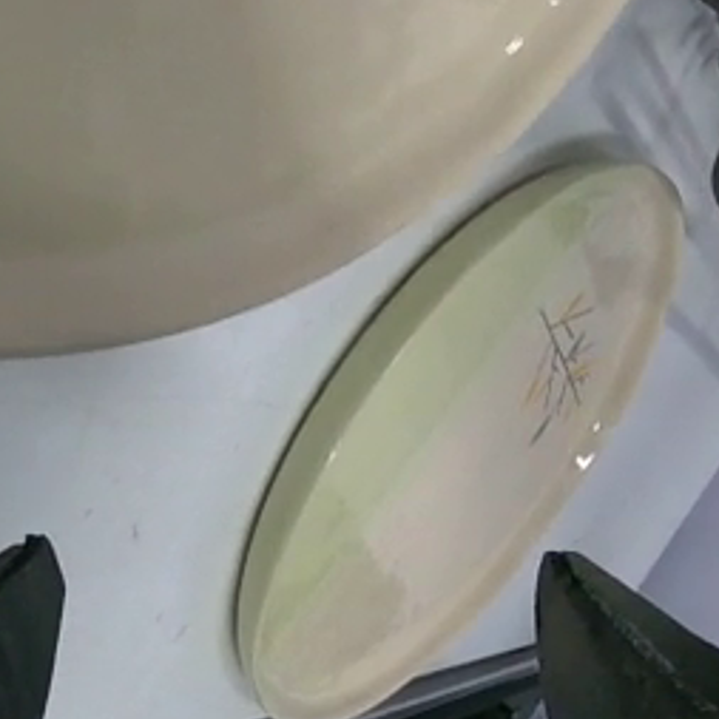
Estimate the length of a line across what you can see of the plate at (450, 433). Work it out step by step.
Real size ≈ 19.6 cm
Edges: (267, 709), (630, 165)
Size in the image = √((630 - 267)² + (709 - 165)²) = 654 px
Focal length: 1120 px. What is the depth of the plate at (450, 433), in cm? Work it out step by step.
Distance = focal length · real size / size in the image = 1120 · 19.6 / 654 = 33.6 cm
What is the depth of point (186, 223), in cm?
14.5
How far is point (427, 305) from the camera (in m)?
0.277
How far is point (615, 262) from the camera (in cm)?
36.8
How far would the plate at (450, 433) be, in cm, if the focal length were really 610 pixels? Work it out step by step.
Distance = focal length · real size / size in the image = 610 · 19.6 / 654 = 18.3 cm
